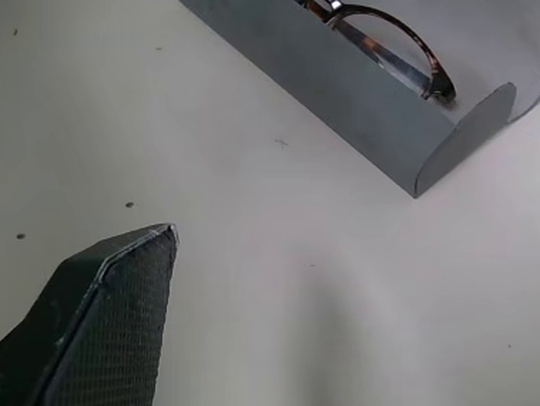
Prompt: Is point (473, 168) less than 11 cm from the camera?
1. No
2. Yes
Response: 1.

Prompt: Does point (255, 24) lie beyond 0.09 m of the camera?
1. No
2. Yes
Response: 2.

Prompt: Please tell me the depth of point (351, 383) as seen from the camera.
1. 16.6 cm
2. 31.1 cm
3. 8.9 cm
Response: 1.

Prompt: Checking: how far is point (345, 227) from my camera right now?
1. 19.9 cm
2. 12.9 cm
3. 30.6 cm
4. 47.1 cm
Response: 1.

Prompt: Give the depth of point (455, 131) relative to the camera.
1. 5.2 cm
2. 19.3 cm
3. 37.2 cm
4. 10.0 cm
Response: 2.

